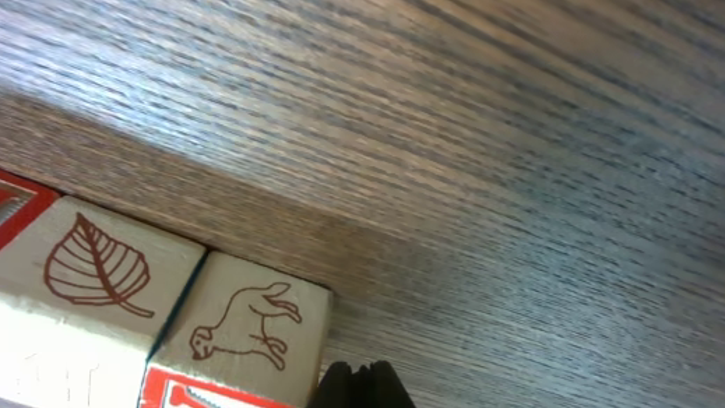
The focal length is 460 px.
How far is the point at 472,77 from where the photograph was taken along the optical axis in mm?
71

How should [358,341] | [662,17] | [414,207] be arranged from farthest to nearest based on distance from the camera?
1. [358,341]
2. [414,207]
3. [662,17]

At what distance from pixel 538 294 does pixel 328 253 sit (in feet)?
0.147

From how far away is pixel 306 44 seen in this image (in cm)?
7.0

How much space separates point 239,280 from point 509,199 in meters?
0.054

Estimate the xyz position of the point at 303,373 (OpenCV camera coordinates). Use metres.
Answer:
(-0.011, 0.031, 0.081)

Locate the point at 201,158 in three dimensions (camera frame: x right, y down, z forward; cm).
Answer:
(-2.9, -0.8, 8.3)

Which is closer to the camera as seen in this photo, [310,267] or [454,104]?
[454,104]

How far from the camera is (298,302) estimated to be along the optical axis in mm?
92

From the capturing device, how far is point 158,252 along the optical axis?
8.7 cm

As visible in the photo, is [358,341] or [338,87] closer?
[338,87]

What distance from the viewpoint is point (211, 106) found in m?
0.077

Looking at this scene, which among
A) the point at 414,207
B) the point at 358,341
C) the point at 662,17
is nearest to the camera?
the point at 662,17

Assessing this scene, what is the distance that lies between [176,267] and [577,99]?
0.076m

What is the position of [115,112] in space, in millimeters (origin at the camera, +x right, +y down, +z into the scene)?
(-43, -16, 79)

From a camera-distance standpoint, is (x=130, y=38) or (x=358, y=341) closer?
(x=130, y=38)

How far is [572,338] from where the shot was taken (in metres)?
0.101

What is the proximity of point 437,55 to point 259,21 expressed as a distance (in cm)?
2.7

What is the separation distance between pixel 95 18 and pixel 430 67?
0.052 metres

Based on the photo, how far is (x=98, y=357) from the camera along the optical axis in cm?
7.2

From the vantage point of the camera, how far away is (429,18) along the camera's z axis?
0.067m

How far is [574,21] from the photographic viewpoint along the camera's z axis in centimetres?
6.5

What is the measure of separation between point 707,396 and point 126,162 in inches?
5.65
